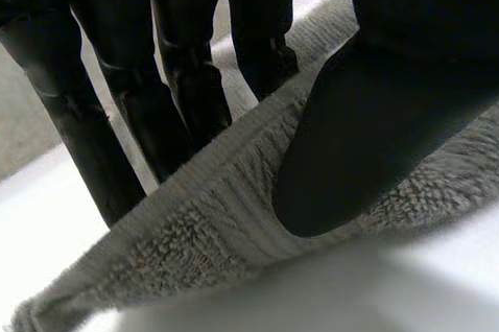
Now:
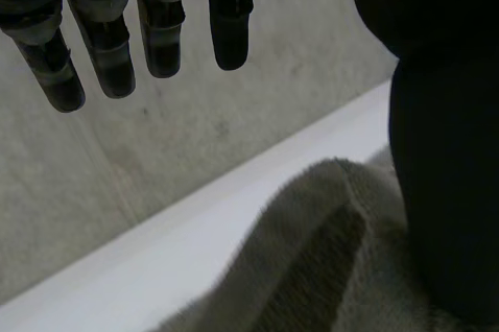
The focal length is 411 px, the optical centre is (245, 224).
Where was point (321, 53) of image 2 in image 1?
out of view
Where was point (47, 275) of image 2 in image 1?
[42, 144]
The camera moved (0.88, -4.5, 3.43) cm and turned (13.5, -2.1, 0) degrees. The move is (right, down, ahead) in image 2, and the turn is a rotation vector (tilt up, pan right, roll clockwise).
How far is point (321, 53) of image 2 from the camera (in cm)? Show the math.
Same point in image 1: out of view, so can't triangulate
Depth ≈ 74.3 cm
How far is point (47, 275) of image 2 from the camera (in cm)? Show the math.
Same point in image 1: (42, 144)
Lens distortion: small
Without the rotation = (42, 144) rotated by (-13.5, 2.1, 0) degrees = (64, 242)
Parallax in y = 242 - 275 = -33 px
Pixels from centre = 242 - 224 = 18 px
Depth = (focal length * move down - pixels from centre * move ahead) / parallax = (411 * (-4.5) - 18 * 3.43) / (-33) = (-1849.5 - 61.74) / (-33) = -1911.24 / (-33) = 57.9 cm
